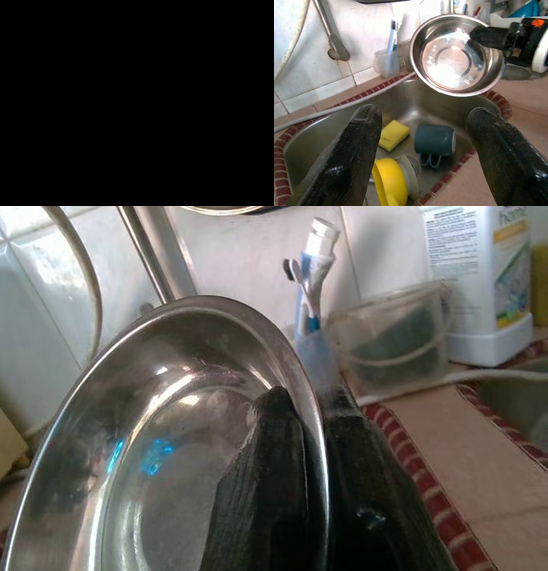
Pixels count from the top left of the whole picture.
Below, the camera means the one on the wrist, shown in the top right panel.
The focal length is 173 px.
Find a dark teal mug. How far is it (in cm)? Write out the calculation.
Position in the image: (434, 139)
Opposite edges: (414, 144), (454, 147)
Size in pixels = √((454 − 414)² + (147 − 144)²) = 40 px
Physical size ≈ 9.6 cm
Depth = focal length × physical size ÷ size in pixels = 173 × 9.6 ÷ 40 = 41.5 cm
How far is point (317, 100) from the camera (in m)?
0.463
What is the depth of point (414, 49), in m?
0.266
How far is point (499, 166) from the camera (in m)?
0.069
